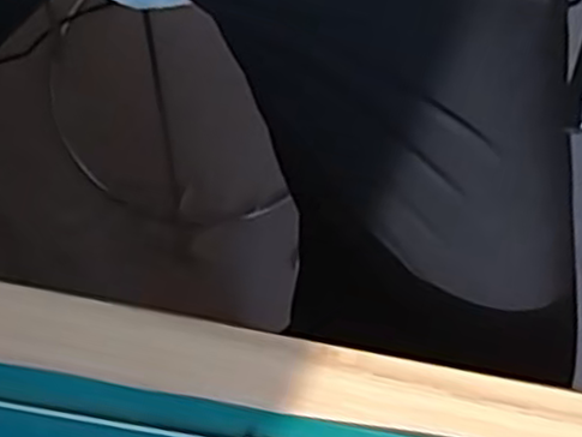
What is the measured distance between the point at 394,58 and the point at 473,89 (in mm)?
39

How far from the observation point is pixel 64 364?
348mm

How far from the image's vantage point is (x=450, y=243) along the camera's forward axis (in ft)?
1.276

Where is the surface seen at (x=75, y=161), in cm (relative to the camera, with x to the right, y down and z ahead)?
(-23.9, -6.3, 92.5)

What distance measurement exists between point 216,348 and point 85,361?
5.5 cm

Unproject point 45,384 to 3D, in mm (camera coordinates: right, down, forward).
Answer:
(-102, 69, 344)

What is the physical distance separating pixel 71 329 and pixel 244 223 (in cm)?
56.2

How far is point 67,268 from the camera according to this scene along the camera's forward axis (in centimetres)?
89.3

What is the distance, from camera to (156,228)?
931mm

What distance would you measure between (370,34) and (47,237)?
587mm

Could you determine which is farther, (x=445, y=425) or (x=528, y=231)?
(x=528, y=231)

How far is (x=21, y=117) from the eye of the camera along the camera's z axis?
0.908 m

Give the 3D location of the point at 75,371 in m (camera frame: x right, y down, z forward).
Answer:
(-0.091, 0.064, 0.348)

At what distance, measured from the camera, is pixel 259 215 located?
912 mm

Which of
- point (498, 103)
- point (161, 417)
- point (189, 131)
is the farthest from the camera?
point (189, 131)

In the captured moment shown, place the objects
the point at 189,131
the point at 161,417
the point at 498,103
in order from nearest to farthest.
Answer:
the point at 161,417 < the point at 498,103 < the point at 189,131

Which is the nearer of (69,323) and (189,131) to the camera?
(69,323)

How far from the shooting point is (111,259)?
915 millimetres

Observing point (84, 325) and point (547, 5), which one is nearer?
point (84, 325)

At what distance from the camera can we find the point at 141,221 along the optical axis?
0.936m

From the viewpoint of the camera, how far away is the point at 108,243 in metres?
0.920
